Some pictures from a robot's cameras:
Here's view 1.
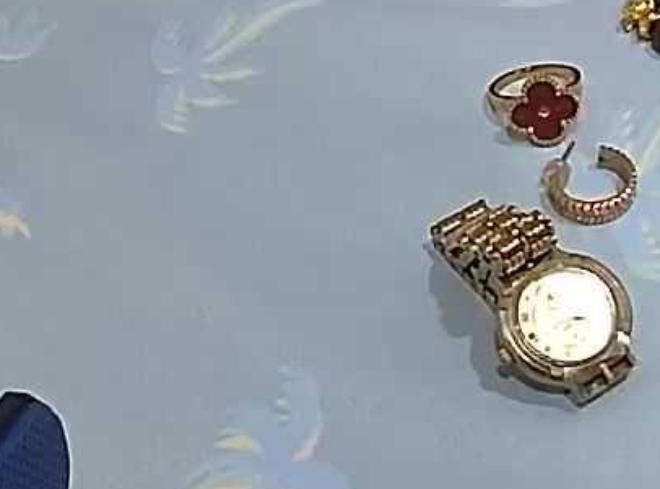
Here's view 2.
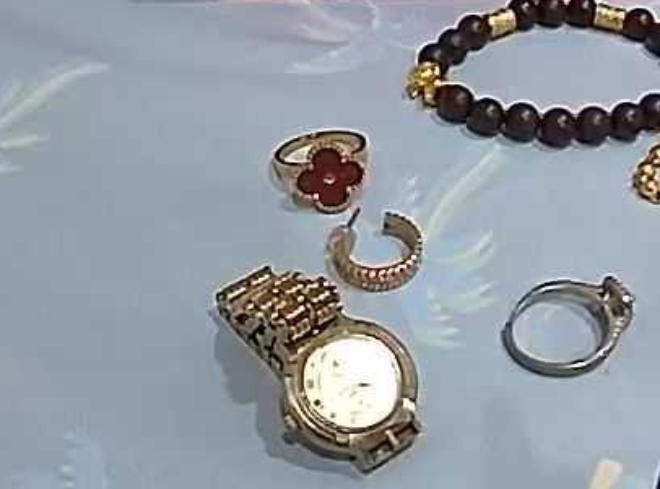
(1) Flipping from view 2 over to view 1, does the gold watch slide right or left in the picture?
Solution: Right
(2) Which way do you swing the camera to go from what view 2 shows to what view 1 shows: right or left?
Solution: Left
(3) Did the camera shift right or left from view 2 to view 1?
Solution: Left
